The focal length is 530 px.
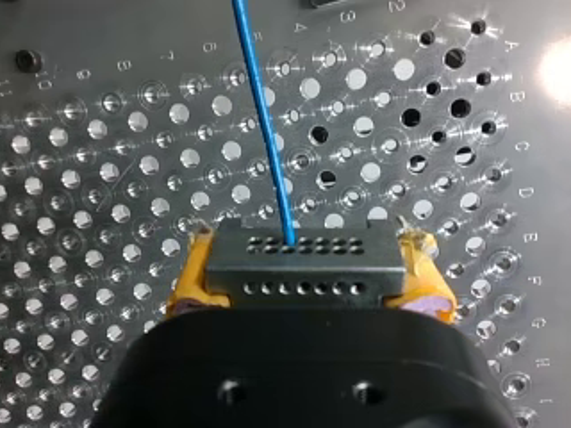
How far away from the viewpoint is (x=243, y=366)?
77 millimetres

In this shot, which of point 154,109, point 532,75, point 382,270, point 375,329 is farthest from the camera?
point 154,109

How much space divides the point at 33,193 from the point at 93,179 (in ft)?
0.11

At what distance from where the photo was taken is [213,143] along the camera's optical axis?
0.24 m

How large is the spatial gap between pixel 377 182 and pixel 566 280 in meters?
0.09

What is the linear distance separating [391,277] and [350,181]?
0.13 metres

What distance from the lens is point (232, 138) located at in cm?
24.3

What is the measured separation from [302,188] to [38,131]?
0.419 ft

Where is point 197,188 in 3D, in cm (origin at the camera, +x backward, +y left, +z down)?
(-25.1, 4.1, -1.2)

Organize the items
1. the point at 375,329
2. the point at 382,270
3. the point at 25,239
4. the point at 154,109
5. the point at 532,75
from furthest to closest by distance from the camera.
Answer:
the point at 25,239 → the point at 154,109 → the point at 532,75 → the point at 382,270 → the point at 375,329

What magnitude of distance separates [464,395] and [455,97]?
0.568ft

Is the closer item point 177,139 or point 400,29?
point 400,29

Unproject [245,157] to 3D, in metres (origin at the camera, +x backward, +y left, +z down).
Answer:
(-0.244, 0.018, -0.026)

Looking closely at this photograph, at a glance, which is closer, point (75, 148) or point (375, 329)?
point (375, 329)

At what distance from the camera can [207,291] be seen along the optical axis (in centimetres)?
12.0

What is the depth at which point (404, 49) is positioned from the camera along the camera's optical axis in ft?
0.72

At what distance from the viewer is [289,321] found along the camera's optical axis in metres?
0.09

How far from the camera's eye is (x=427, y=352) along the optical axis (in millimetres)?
79

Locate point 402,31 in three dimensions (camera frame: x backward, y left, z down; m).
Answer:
(-0.220, -0.048, -0.075)

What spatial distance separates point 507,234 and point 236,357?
0.611 feet

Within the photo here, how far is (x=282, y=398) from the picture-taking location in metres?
0.07

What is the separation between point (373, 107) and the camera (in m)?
0.23

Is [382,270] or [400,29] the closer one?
[382,270]
